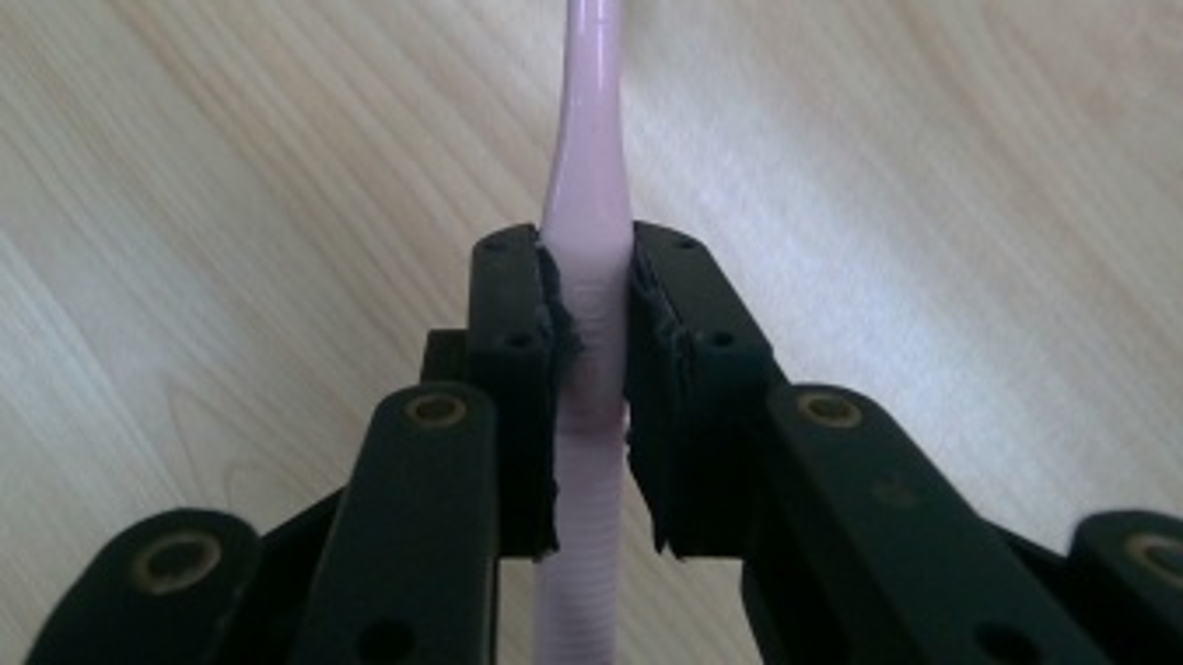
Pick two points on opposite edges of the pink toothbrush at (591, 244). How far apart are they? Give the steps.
Actual size ≈ 1.0 cm
Edges: (544, 244), (631, 245)
Size in the image = √((631 - 544)² + (245 - 244)²) = 87 px
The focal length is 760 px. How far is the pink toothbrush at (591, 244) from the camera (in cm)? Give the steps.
Depth = focal length × actual size / size in the image = 760 × 1.0 / 87 = 8.7 cm
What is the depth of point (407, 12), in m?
0.213
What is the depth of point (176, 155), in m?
0.216
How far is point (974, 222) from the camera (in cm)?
19.8
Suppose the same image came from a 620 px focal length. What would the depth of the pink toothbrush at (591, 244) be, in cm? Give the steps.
Depth = focal length × actual size / size in the image = 620 × 1.0 / 87 = 7.1 cm
